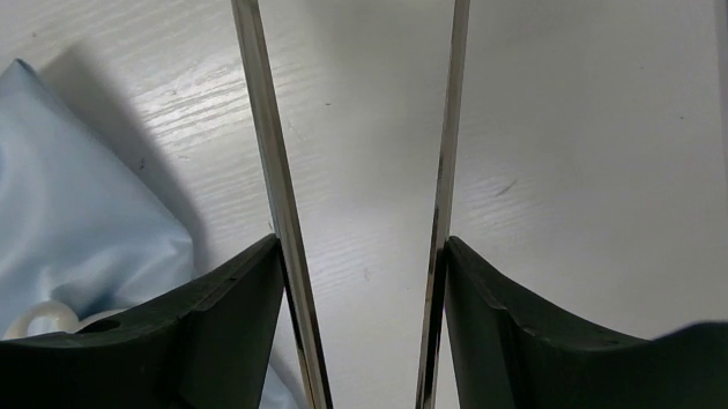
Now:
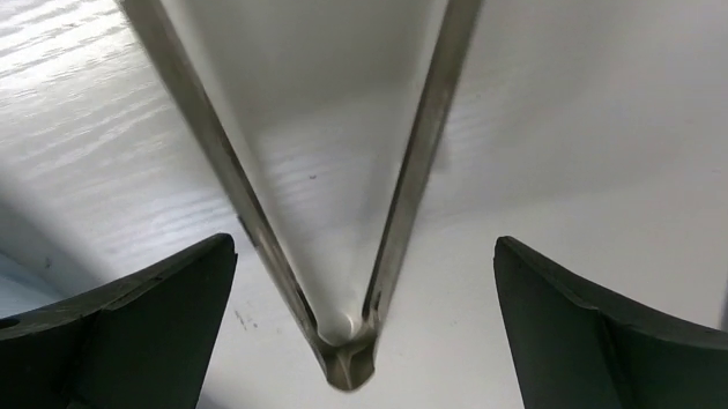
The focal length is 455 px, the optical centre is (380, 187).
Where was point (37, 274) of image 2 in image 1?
[135, 171]
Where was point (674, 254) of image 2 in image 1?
[659, 203]
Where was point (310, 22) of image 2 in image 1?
out of view
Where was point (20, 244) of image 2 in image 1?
[127, 144]
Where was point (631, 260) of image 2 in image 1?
[615, 205]
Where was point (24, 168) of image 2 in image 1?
[138, 84]
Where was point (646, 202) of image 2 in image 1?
[616, 144]
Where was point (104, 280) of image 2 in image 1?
[177, 180]
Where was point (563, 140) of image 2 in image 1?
[526, 79]
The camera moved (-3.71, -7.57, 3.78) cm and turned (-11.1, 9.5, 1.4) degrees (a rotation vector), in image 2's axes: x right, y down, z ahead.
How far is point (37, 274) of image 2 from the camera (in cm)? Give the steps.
In image 1: (135, 171)
Lens distortion: small
Corrected for the turn = (135, 171) rotated by (11.1, -9.5, -1.4) degrees = (17, 82)
Parallax in y = 82 - 274 = -192 px
Pixels from centre = 82 - 187 = -105 px
Depth = (focal length · move down - pixels from centre · move ahead) / parallax = (455 · (-7.57) - (-105) · 3.78) / (-192) = (-3444.35 - (-396.9)) / (-192) = -3047.45 / (-192) = 15.9 cm
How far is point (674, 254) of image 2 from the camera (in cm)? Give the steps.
In image 1: (659, 203)
Lens distortion: small
Corrected for the turn = (659, 203) rotated by (11.1, -9.5, -1.4) degrees = (566, 111)
Parallax in y = 111 - 254 = -143 px
Pixels from centre = 111 - 187 = -76 px
Depth = (focal length · move down - pixels from centre · move ahead) / parallax = (455 · (-7.57) - (-76) · 3.78) / (-143) = (-3444.35 - (-287.28)) / (-143) = -3157.07 / (-143) = 22.1 cm
